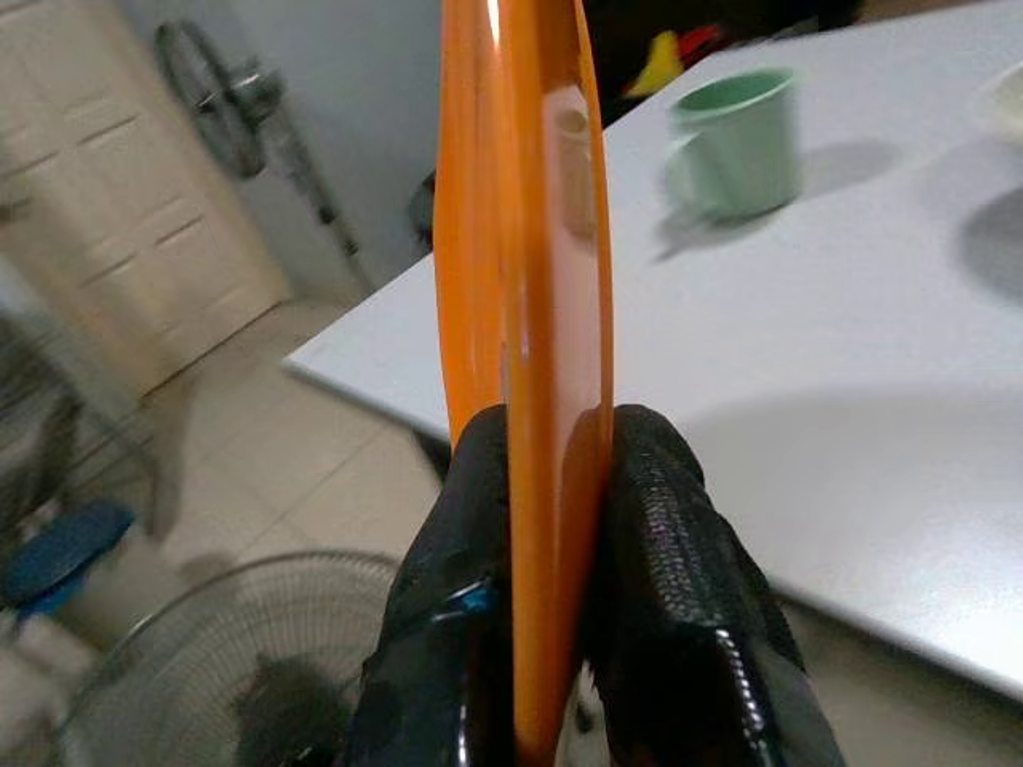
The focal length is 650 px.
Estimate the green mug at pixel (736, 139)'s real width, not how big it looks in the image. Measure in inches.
About 3.4 in
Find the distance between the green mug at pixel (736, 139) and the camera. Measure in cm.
About 41.1 cm
